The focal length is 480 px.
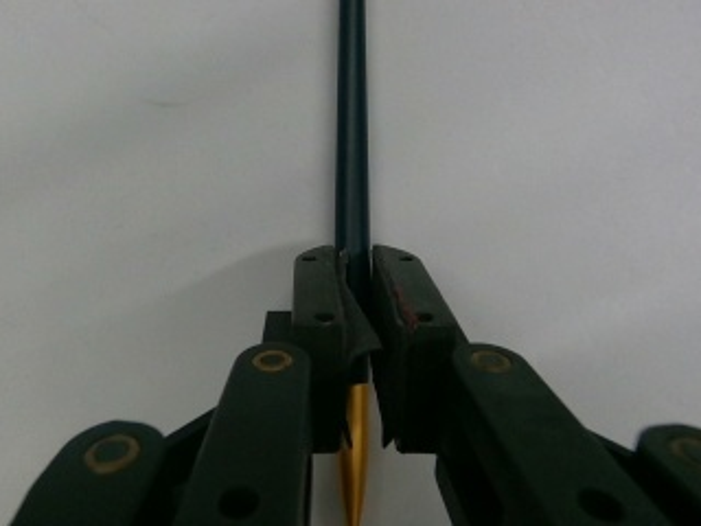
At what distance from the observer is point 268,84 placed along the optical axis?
11.1 centimetres

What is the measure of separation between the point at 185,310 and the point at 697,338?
0.379 feet

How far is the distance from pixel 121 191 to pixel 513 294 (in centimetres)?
9.5

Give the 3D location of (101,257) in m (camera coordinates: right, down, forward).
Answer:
(-0.059, -0.001, 0.108)

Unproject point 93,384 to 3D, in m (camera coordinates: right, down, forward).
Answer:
(-0.061, 0.029, 0.107)

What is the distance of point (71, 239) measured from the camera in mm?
108

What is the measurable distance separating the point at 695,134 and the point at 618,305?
42 millimetres

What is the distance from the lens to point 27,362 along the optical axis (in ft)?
0.35

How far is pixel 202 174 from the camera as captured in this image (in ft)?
0.36

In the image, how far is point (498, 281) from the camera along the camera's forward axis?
0.11 meters

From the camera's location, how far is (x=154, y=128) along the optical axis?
11.0 cm

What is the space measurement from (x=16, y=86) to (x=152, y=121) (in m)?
0.04

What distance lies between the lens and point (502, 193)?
112mm

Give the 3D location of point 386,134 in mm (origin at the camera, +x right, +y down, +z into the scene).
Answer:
(8, -30, 112)

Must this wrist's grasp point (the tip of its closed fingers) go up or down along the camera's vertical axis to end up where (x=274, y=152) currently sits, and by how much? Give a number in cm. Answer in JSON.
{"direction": "up", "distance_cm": 3.4}

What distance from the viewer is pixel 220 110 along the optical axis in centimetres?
11.1

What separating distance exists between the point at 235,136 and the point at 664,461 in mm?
98

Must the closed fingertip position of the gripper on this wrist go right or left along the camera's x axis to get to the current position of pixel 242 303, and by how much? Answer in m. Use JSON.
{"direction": "left", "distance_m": 0.024}

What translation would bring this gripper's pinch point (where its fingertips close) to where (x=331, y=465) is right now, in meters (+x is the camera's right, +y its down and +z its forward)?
(-0.003, 0.035, -0.014)

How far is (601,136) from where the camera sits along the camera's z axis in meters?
0.11

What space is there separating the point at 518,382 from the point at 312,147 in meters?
0.07

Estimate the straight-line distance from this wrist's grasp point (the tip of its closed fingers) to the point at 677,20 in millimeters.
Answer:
97
